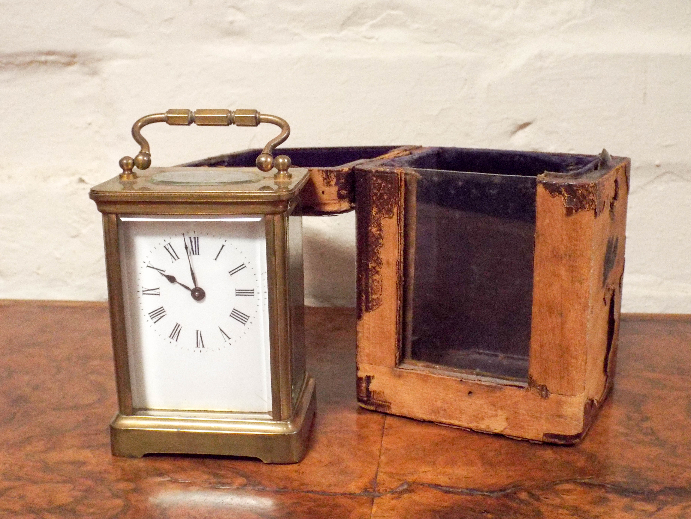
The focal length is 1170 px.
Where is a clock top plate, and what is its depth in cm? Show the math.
Pixel: (201, 185)
Opposite edges: (91, 189), (305, 182)
Size in pixels = √((305 - 91)² + (189 - 182)²) = 214 px
True size ≈ 8.9 cm
Depth = focal length × true size / size in pixels = 1170 × 8.9 / 214 = 48.7 cm
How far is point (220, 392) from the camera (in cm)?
50.9
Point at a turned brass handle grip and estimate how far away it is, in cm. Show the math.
Pixel: (209, 120)
Opposite edges: (132, 135), (289, 133)
Size in pixels = √((289 - 132)² + (135 - 133)²) = 157 px
True size ≈ 6.8 cm
Depth = focal length × true size / size in pixels = 1170 × 6.8 / 157 = 50.7 cm
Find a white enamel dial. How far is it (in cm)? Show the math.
Pixel: (198, 312)
Opposite edges: (185, 216), (210, 410)
Size in pixels = √((210 - 185)² + (410 - 216)²) = 196 px
True size ≈ 8.4 cm
Depth = focal length × true size / size in pixels = 1170 × 8.4 / 196 = 50.1 cm
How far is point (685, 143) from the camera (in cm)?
67.4
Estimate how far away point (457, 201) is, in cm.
53.4
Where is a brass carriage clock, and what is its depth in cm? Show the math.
Pixel: (208, 301)
Opposite edges: (195, 113), (217, 453)
Size in pixels = √((217 - 195)² + (453 - 113)²) = 341 px
True size ≈ 14.6 cm
Depth = focal length × true size / size in pixels = 1170 × 14.6 / 341 = 50.1 cm
